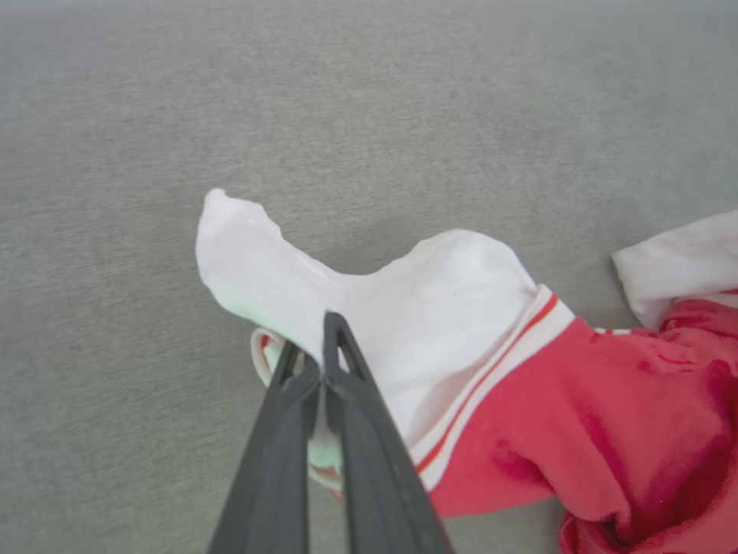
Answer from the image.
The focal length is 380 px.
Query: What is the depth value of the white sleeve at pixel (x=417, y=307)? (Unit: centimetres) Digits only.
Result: 13.7
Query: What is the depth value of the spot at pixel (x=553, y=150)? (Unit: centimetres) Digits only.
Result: 26.1
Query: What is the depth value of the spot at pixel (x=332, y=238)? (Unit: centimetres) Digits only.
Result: 20.1
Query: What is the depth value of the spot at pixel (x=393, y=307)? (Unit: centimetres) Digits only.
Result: 13.7
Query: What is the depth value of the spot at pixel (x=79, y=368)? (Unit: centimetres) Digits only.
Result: 15.9
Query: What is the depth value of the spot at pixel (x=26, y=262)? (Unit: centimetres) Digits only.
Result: 16.0
